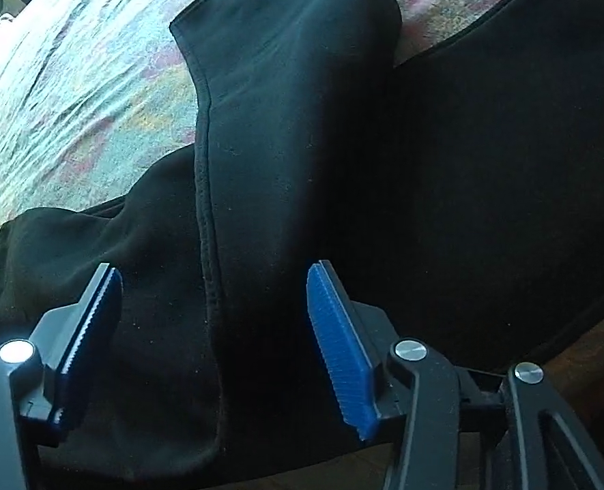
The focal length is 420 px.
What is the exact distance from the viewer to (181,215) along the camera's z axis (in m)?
0.204

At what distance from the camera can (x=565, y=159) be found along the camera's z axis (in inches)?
5.72

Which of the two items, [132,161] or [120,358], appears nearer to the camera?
[120,358]

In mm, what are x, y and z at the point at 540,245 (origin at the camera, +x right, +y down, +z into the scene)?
(92, 4, 142)

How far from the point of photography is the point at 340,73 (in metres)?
0.173

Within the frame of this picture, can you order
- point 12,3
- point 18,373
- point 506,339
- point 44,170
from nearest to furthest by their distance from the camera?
point 18,373, point 506,339, point 44,170, point 12,3

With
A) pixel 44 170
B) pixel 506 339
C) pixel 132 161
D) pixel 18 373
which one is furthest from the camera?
pixel 44 170

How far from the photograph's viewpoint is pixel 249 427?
164mm

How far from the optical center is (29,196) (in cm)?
36.9

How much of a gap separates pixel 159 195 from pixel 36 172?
278 mm

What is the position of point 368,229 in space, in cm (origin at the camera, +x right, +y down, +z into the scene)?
(2.8, -0.6, 17.7)

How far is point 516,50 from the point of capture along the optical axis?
16.6 cm

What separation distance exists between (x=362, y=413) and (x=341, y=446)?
0.089 metres

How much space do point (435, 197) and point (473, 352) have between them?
0.065 meters

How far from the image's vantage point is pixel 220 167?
0.597 feet

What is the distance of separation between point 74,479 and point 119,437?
4.4 centimetres

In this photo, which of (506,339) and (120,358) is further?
(120,358)

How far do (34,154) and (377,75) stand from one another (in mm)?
422

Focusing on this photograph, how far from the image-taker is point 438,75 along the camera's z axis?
186mm

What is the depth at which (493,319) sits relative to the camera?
144 mm

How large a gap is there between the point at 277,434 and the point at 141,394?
2.76 inches

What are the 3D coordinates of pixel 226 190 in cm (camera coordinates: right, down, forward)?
(-3.2, -2.3, 17.6)

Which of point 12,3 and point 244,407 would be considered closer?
point 244,407
